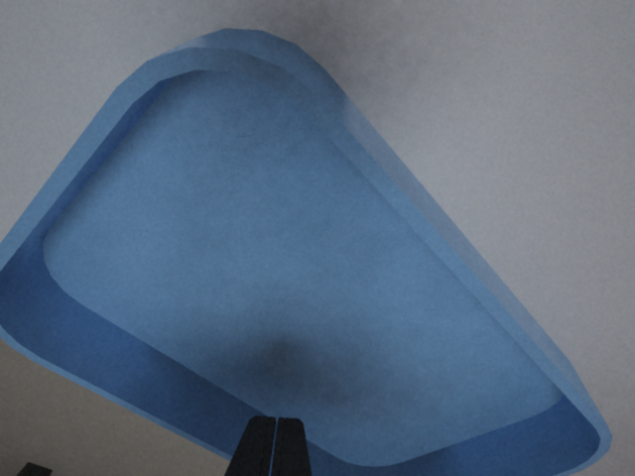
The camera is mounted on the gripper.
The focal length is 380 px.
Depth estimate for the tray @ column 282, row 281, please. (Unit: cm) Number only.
15.4
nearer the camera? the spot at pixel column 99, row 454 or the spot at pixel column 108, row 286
spot at pixel column 108, row 286
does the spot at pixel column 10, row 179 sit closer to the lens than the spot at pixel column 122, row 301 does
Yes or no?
yes
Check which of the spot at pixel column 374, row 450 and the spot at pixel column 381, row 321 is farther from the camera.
spot at pixel column 374, row 450
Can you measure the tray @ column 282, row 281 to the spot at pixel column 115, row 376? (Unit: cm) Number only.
8.2
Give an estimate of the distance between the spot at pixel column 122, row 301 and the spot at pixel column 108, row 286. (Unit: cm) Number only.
1.0
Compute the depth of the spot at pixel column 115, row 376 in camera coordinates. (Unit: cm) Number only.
16.2
